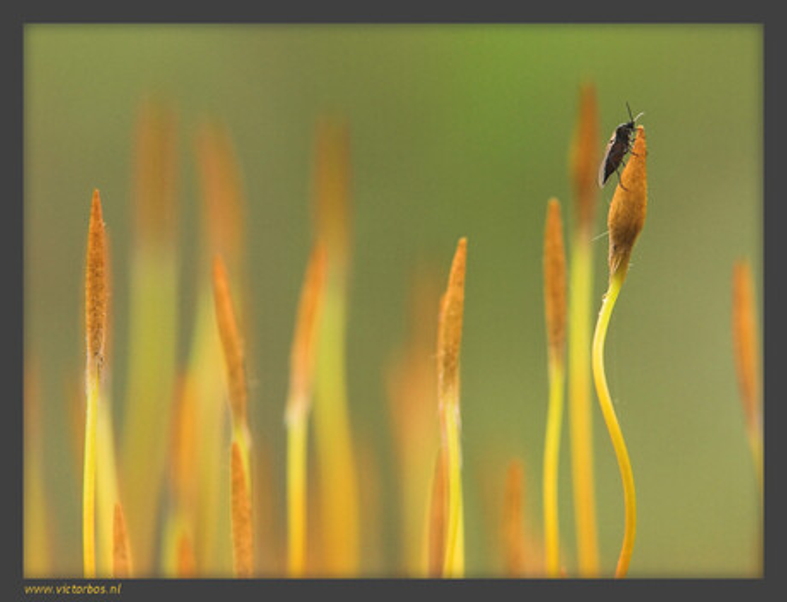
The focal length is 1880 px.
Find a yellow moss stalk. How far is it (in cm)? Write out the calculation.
Pixel: (582, 329)
Opposite edges: (582, 86), (582, 575)
Apparent size = 575 - 86 = 489 px
Physical size ≈ 1.5 cm
Distance = focal length * physical size / apparent size = 1880 * 1.5 / 489 = 5.8 cm
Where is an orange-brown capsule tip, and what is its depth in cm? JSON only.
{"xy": [628, 206], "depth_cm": 4.8}
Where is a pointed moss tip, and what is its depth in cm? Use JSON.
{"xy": [96, 286], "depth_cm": 5.0}
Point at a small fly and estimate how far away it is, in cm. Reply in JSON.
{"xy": [618, 149], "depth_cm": 5.4}
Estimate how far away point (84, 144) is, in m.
0.075
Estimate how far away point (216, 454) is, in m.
0.066
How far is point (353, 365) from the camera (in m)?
0.076
